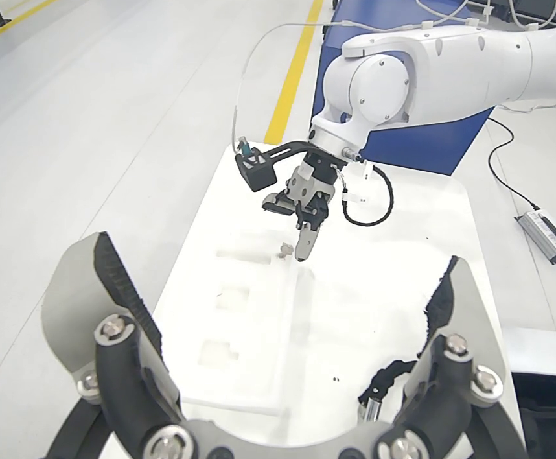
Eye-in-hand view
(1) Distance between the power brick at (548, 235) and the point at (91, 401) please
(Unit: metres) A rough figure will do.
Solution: 1.9
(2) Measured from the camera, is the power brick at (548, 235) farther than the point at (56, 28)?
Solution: No
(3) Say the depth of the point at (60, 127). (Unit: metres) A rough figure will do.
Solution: 1.8
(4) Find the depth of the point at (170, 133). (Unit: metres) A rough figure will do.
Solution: 1.8
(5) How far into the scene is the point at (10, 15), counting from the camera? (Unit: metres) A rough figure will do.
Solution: 2.7
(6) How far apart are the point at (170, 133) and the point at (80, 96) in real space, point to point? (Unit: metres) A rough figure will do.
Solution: 0.7
